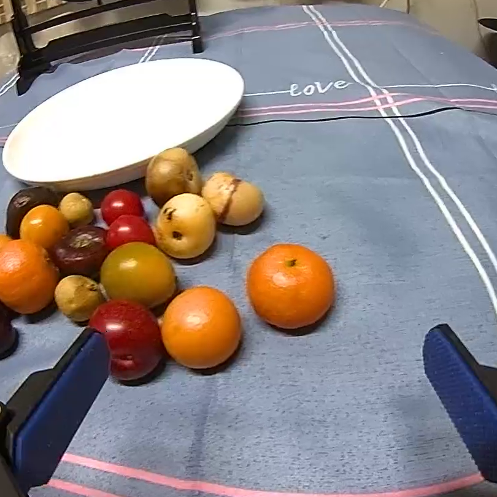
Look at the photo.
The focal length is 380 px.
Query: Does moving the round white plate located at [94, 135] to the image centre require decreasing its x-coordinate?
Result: no
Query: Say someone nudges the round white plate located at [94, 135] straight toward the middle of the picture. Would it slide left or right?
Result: right
